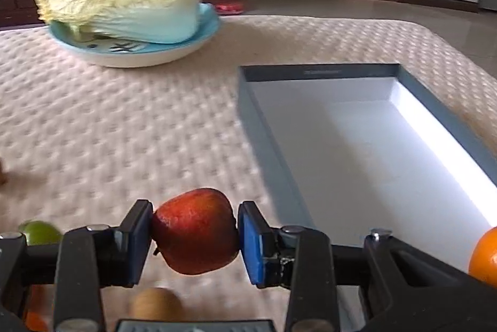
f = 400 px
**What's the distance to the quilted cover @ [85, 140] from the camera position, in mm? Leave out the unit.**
316

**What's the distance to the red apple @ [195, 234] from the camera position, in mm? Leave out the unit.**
130

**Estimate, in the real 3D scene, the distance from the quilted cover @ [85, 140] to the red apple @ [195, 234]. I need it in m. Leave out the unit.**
0.207

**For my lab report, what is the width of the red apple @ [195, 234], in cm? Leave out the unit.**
2.8

